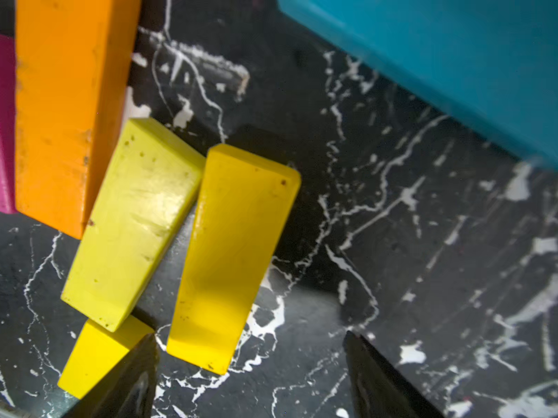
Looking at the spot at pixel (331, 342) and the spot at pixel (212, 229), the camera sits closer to the spot at pixel (212, 229).
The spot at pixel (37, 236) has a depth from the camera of 10.3 centimetres.
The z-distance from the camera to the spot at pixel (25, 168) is 7.7 centimetres.
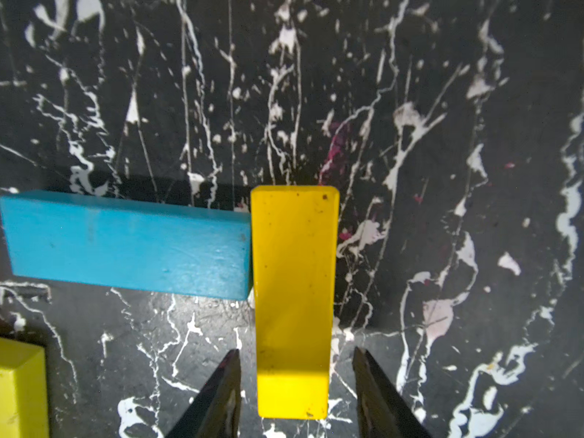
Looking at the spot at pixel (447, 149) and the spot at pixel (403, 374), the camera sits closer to the spot at pixel (447, 149).
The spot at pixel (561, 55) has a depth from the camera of 8.1 centimetres.
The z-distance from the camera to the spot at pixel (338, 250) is 10.1 centimetres.
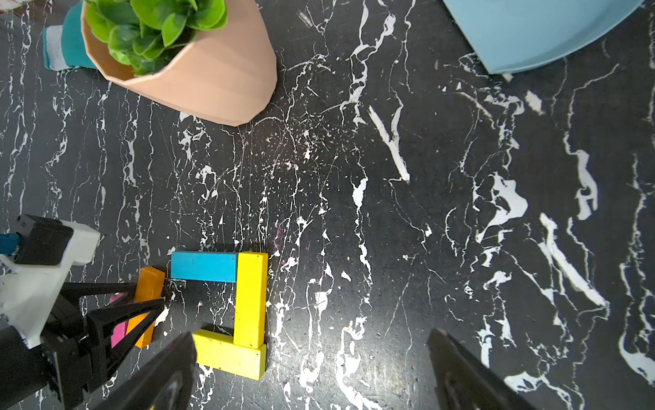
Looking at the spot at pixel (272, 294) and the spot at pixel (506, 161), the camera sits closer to the spot at pixel (506, 161).
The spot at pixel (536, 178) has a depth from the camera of 21.1 centimetres.
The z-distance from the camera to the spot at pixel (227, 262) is 26.0 centimetres.
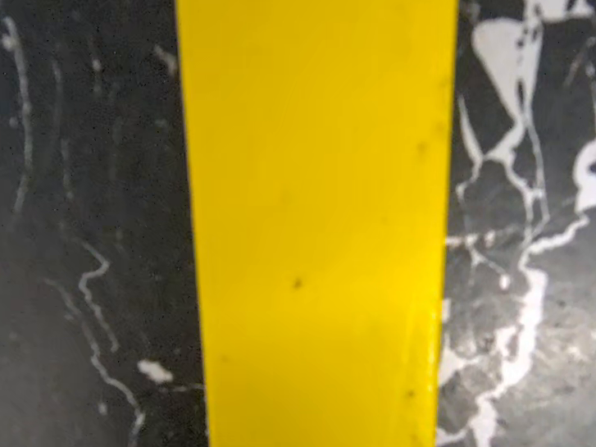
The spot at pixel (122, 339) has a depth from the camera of 8.2 centimetres.
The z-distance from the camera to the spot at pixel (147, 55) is 7.7 centimetres.
